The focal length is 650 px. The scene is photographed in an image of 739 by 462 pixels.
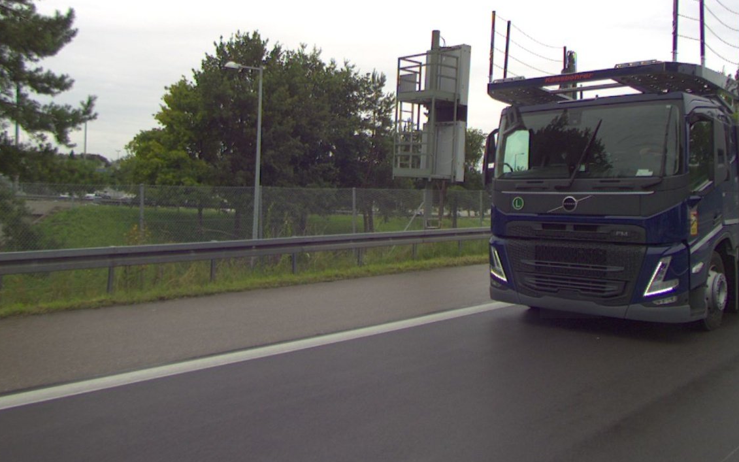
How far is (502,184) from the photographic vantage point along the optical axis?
8955mm

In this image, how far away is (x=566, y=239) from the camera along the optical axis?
8.11 m

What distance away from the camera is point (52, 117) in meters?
13.1

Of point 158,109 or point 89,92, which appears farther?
point 158,109

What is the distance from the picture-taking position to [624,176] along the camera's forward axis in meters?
7.62

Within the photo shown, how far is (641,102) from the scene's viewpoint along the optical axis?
762 cm

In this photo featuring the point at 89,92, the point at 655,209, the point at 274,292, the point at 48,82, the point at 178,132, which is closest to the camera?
the point at 655,209

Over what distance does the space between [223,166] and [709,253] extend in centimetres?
3048

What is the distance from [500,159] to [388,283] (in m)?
3.46

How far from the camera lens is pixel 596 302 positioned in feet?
25.9

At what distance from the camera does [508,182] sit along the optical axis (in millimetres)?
8644

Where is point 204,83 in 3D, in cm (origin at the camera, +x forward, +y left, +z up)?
(3576, 939, 801)

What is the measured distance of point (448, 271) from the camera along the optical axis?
45.7 ft

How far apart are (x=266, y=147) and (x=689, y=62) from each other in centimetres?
3236

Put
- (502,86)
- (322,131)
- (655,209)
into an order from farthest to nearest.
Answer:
(322,131) → (502,86) → (655,209)

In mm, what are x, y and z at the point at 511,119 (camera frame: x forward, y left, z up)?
(8770, -1875, 1423)

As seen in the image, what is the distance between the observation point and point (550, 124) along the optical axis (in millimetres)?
9478

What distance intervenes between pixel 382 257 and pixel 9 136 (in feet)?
28.7

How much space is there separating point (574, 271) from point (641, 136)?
8.85 ft

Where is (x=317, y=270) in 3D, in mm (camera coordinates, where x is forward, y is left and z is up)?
(13652, 1112, -791)

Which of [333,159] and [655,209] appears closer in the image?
[655,209]

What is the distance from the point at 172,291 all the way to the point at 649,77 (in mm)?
7271

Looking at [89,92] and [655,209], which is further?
[89,92]
